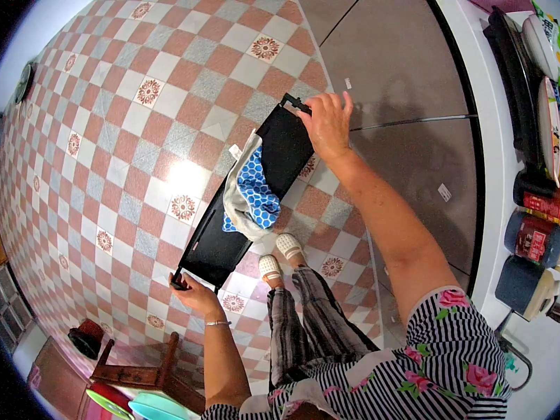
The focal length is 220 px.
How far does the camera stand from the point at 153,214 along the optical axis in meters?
0.967

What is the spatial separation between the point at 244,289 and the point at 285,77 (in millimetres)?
1115

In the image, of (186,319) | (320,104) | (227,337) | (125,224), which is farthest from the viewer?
(186,319)

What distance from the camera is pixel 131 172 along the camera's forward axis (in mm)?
892

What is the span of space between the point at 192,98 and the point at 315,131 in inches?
29.79

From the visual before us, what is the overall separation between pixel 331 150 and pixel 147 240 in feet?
3.496

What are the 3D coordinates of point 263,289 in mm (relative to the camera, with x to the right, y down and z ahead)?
(-93, 426, 1103)

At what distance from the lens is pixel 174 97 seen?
2.679ft

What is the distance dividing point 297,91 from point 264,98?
155mm

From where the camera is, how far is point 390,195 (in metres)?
0.310

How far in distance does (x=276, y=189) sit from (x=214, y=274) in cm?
28.4

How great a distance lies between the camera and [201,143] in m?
0.902

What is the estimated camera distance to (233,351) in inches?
15.66

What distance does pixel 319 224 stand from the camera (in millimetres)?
1084

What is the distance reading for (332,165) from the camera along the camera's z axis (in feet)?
1.214

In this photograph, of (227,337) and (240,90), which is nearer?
(227,337)

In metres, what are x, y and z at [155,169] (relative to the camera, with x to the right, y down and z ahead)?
(-0.610, -0.185, 0.910)

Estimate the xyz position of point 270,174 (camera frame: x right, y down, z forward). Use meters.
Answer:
(-0.023, -0.088, 0.527)

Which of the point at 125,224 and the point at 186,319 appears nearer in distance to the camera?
the point at 125,224

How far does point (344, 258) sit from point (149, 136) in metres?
1.224

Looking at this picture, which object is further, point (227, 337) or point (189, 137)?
point (189, 137)

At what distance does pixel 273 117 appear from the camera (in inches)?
18.25

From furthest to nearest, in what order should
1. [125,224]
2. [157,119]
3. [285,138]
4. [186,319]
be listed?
1. [186,319]
2. [125,224]
3. [157,119]
4. [285,138]
